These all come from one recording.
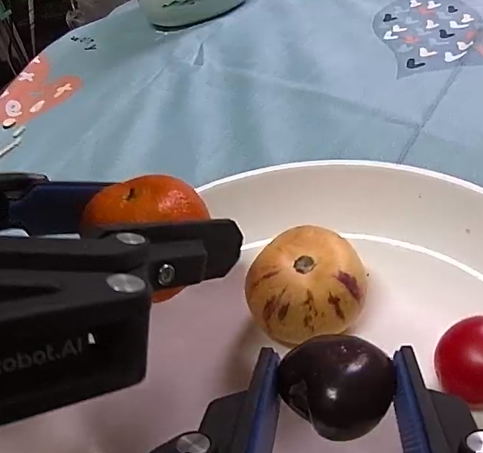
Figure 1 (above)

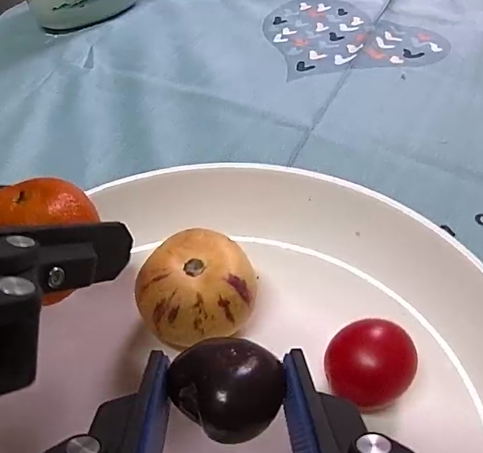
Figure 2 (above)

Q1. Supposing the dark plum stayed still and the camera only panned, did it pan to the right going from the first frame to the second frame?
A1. Yes

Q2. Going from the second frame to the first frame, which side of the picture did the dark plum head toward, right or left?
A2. Right

